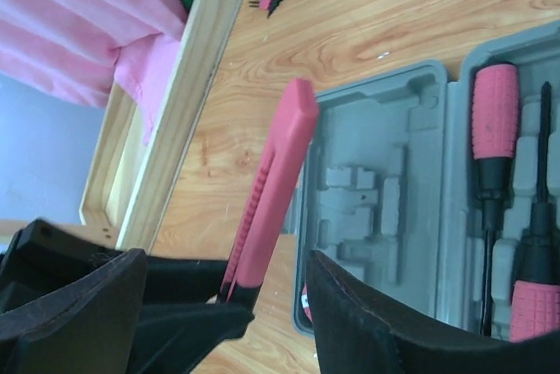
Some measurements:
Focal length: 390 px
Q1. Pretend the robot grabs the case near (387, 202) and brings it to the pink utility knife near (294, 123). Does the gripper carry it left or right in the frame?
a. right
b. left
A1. b.

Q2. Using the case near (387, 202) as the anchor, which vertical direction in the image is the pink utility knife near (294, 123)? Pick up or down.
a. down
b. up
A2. b.

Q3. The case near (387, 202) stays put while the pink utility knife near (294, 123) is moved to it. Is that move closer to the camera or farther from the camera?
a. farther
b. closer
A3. a.

